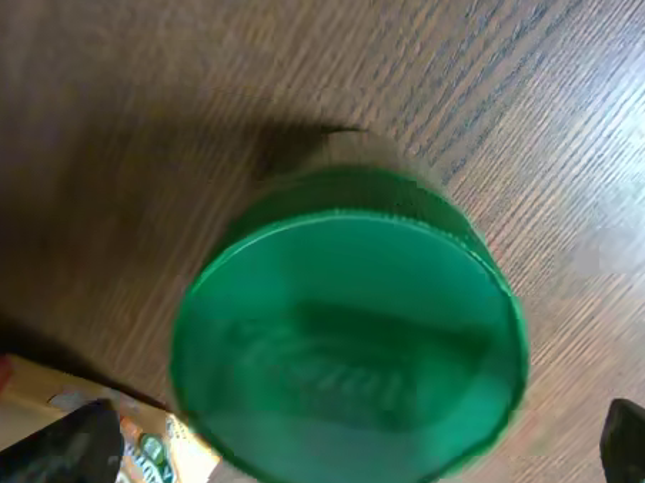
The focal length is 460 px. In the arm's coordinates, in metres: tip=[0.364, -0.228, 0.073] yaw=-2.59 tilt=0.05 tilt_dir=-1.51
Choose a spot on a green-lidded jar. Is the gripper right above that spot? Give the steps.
Green-lidded jar: at (348, 335)
Spot straight below the gripper: (365, 424)
Gap right in the image ≈ -0.003 m
Gap up in the image ≈ 0.024 m
Image right, in the arm's axes = (cos(yaw), sin(yaw)) = (cos(-2.59), sin(-2.59)) = (-0.852, -0.524)
Image up, in the arm's axes = (-sin(yaw), cos(yaw)) = (0.524, -0.852)
Move = gap right · image right + gap up · image up = -0.003 · (-0.852, -0.524) + 0.024 · (0.524, -0.852) = (0.015, -0.019) m
Goal = tip + move = (0.364, -0.228) + (0.015, -0.019) = (0.379, -0.247) m
Length of the move = √(0.015² + (-0.019)²) = 0.024 m
Lined up (within 0.02 m)? 0.024 ≥ 0.02, so no
